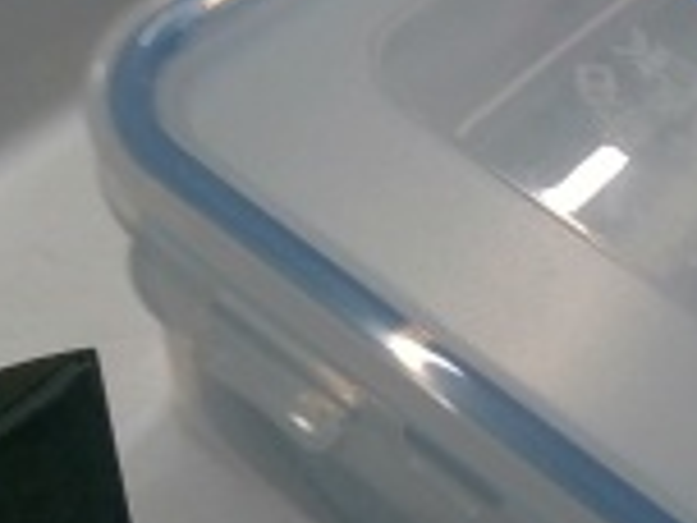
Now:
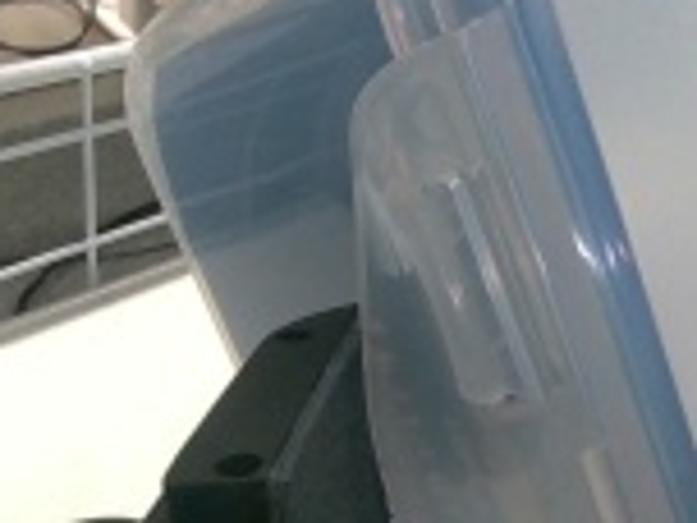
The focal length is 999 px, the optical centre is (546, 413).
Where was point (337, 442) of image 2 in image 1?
on the gripper
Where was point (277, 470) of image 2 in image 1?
on the gripper
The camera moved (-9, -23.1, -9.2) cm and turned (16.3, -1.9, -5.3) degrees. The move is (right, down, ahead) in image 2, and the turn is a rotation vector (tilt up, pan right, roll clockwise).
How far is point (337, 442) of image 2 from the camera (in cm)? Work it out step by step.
Match in image 1: it moves with the camera, so can't triangulate
Depth: about 9.9 cm
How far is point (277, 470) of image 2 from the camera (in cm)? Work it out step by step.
Match in image 1: it moves with the camera, so can't triangulate
Depth: about 8.2 cm
